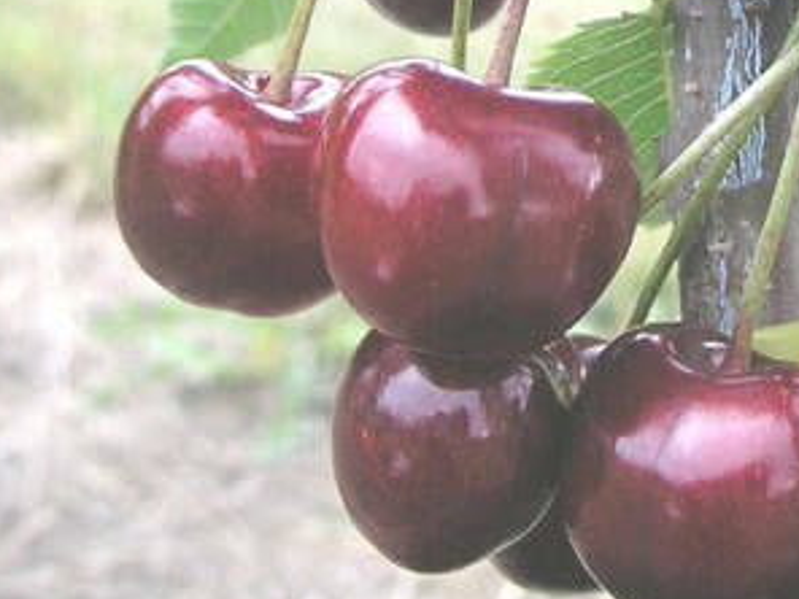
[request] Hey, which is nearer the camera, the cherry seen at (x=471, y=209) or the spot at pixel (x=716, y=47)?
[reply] the cherry seen at (x=471, y=209)
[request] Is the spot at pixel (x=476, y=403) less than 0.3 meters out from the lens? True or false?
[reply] true
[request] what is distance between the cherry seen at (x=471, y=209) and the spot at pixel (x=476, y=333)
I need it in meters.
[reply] about 0.011 meters
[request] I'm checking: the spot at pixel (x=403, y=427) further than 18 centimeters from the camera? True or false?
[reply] true
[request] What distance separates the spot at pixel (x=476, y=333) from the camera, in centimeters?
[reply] about 23.1 centimeters
